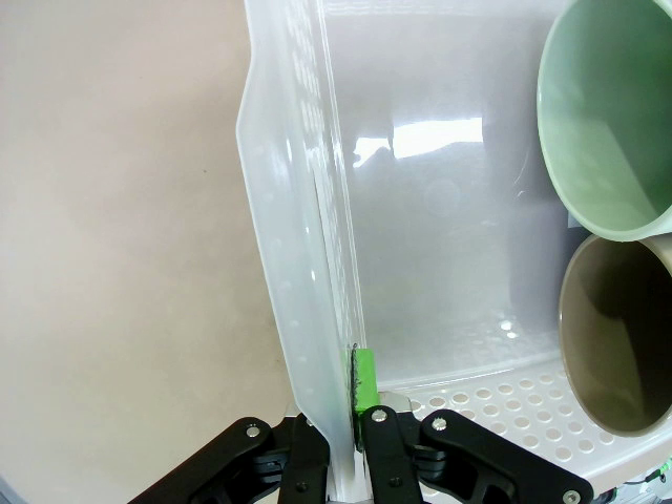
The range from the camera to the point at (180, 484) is 7 centimeters.
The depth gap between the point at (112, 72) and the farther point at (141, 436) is 7 centimeters.
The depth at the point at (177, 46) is 13 centimeters.
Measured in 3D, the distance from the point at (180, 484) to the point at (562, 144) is 20 centimeters.
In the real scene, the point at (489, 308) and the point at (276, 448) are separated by 15 centimeters, point to point.
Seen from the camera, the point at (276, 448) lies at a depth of 9 centimeters.
